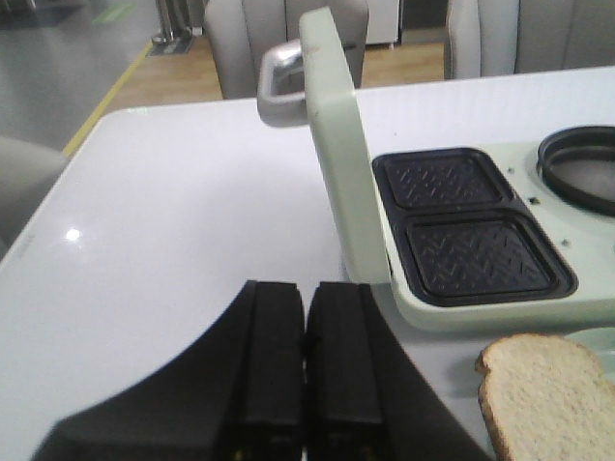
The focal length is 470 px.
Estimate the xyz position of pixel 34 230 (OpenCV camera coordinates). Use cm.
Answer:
(-35.1, 0.0, 61.5)

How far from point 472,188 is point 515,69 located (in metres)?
1.019

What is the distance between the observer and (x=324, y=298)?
10.6 cm

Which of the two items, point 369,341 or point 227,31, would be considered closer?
point 369,341

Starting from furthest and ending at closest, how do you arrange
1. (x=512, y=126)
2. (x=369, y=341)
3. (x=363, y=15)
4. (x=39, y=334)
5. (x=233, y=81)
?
(x=233, y=81), (x=363, y=15), (x=512, y=126), (x=39, y=334), (x=369, y=341)

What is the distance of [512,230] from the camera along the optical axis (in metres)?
0.464

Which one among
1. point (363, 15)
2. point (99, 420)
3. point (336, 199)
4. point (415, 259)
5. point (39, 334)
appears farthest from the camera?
point (363, 15)

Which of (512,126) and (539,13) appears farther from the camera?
(539,13)

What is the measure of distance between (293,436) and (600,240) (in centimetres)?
45.0

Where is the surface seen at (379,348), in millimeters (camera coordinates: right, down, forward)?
(13, 22, 90)

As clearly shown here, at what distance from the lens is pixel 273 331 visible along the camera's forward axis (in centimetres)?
9.6

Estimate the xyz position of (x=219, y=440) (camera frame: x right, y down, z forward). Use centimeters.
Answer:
(-1.2, 2.8, 6.5)

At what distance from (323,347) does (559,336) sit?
0.402 meters

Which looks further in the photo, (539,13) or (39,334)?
(539,13)

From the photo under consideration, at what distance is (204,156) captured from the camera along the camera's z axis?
0.734m

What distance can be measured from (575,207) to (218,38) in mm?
1222

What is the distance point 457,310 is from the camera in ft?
1.260

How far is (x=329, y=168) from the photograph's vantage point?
29.2 centimetres

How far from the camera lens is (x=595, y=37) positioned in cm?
121.7

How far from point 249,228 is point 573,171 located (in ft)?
1.242

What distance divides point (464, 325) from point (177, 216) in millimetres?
383

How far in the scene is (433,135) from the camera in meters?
0.731

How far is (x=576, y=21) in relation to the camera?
4.079ft
